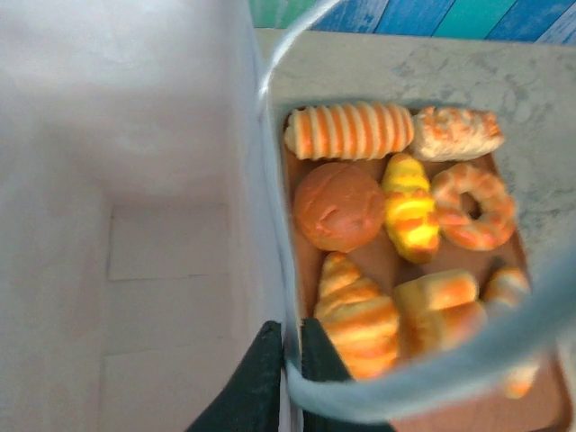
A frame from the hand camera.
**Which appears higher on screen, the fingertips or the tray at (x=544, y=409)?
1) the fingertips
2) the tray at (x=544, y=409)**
1)

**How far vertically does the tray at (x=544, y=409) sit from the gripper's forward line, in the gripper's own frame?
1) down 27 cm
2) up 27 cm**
1)

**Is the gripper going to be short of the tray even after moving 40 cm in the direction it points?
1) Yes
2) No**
2)

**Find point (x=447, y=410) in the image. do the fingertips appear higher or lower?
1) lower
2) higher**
2)

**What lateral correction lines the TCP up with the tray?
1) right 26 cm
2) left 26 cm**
1)

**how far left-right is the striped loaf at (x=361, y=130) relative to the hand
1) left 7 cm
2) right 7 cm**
2)

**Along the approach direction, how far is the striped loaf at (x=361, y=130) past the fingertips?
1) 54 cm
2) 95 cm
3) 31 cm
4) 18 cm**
3)

